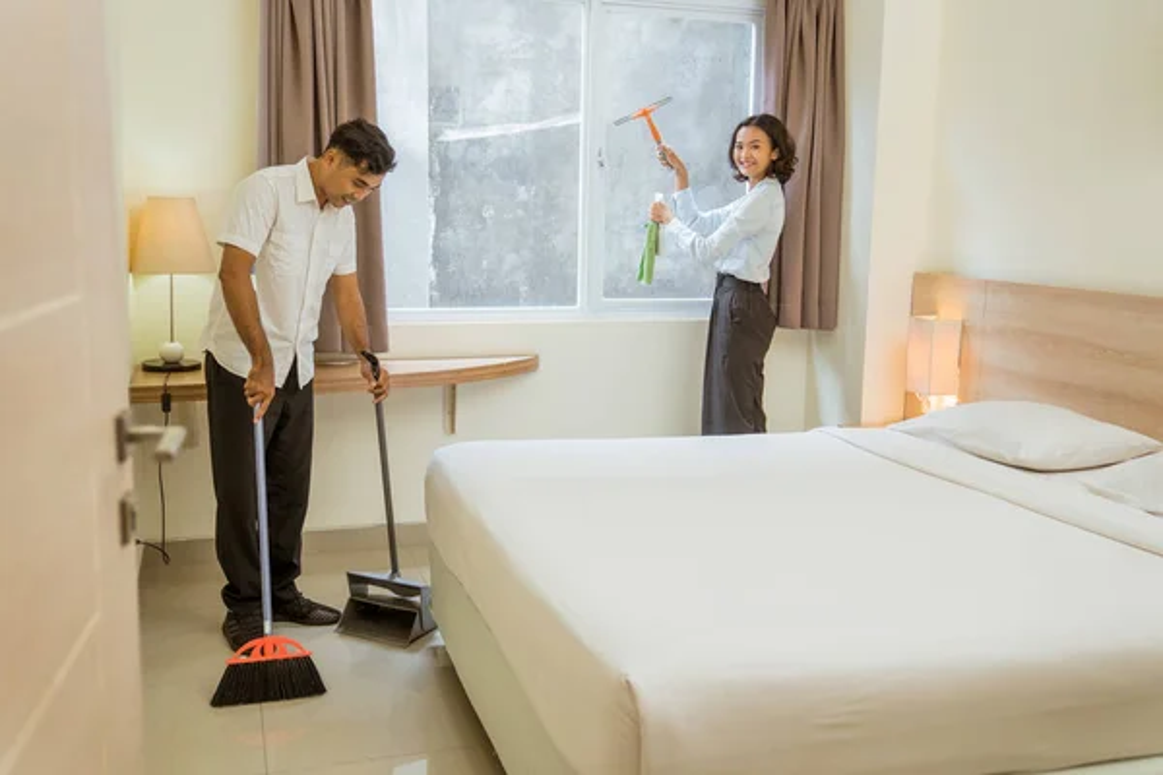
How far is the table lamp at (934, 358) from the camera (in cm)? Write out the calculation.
Edge pixels: (932, 315), (927, 411)
True span: about 34.3 cm
Apparent span = sqrt((932 - 927)^2 + (411 - 315)^2) = 96 px
Focal length: about 1120 px
Distance = focal length * true span / apparent span = 1120 * 34.3 / 96 = 400.2 cm
